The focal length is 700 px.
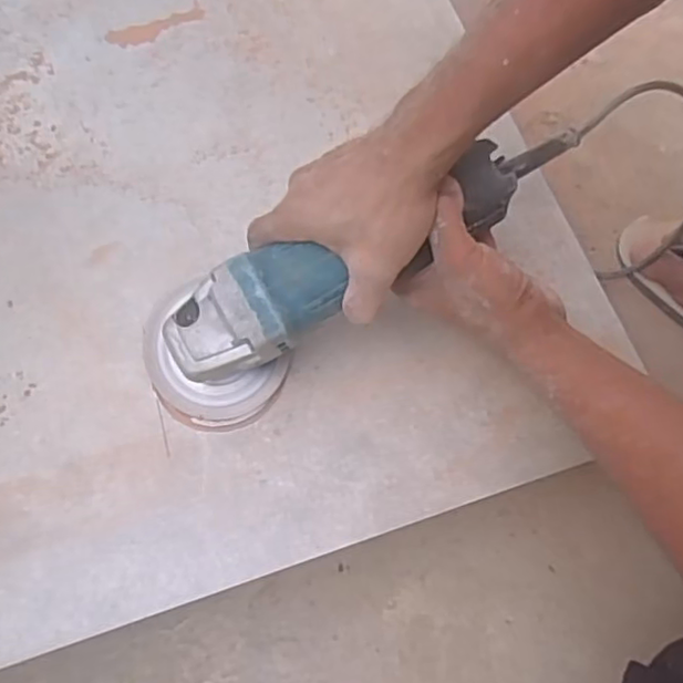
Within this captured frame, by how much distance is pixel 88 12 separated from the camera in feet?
2.078

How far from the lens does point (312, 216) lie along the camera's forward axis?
0.411 meters

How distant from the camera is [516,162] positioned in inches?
18.71

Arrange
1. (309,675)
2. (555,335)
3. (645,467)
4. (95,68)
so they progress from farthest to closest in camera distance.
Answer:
1. (95,68)
2. (309,675)
3. (555,335)
4. (645,467)

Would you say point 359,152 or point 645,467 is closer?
point 645,467

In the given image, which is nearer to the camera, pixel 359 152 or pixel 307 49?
pixel 359 152

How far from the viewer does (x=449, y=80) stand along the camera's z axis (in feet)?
1.229

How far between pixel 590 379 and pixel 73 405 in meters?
0.347

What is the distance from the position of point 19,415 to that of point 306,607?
0.858ft

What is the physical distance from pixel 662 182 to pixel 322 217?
44.1 centimetres

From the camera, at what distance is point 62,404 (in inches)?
19.56

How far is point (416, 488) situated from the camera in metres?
0.478

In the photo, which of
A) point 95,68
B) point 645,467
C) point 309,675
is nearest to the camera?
point 645,467

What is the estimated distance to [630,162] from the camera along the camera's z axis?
2.298ft

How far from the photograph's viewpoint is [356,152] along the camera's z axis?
16.30 inches

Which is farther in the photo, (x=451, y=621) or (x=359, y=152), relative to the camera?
(x=451, y=621)

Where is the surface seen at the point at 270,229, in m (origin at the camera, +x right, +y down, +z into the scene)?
(-0.044, -0.070, 0.436)

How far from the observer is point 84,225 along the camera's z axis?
55.0 cm

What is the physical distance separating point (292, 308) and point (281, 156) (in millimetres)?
197

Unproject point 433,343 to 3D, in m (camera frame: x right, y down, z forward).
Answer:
(0.068, 0.002, 0.515)

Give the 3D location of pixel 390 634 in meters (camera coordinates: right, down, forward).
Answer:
(0.038, 0.229, 0.546)

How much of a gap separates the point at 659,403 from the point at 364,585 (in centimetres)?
30.4

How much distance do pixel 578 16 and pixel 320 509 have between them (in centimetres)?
33.2
